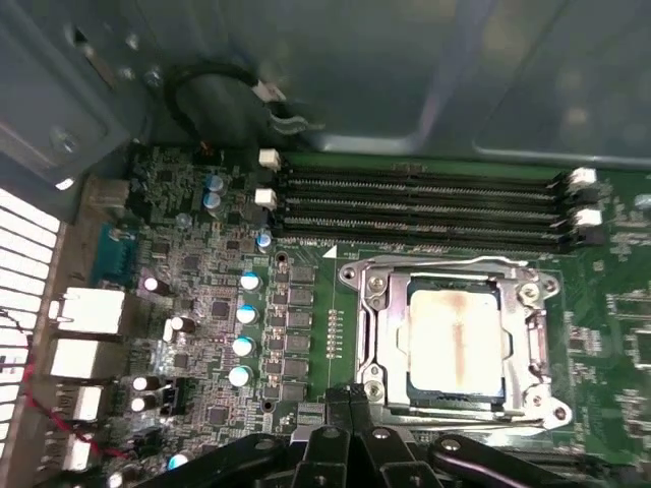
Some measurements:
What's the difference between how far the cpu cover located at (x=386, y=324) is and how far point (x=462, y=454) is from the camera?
7.6cm.
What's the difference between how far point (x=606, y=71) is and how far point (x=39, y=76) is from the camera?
2.9cm.
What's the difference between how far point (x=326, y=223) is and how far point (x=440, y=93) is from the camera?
3.3cm.
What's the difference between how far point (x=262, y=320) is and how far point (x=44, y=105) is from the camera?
6.3cm.
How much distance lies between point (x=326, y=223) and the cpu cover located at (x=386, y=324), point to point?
5.6cm.
